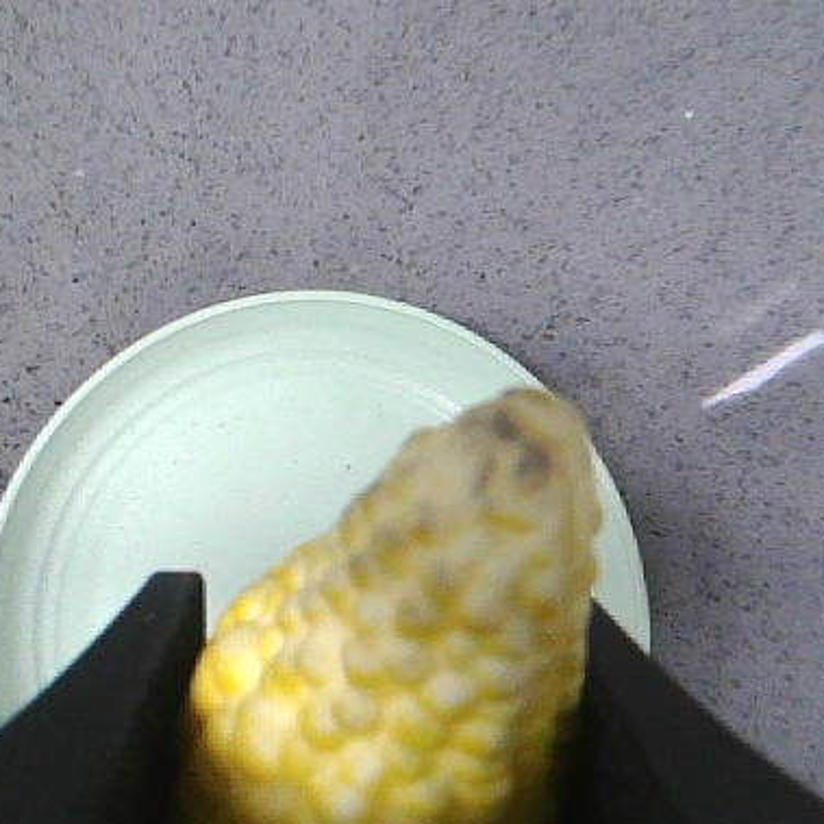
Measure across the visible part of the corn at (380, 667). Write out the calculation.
Actual size ~ 3.4 cm
Edge pixels: (206, 646), (577, 691)
Size in the image = sqrt((577 - 206)**2 + (691 - 646)**2) = 374 px
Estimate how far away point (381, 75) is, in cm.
40.3
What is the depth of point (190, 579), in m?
0.11
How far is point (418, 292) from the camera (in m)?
0.38
